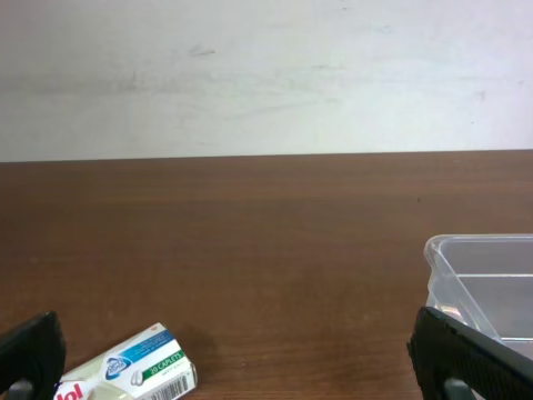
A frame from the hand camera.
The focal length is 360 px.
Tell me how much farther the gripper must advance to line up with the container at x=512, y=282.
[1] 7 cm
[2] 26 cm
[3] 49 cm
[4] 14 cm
4
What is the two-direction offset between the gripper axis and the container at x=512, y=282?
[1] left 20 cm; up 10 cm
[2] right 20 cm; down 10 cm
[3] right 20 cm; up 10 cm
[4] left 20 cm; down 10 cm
2
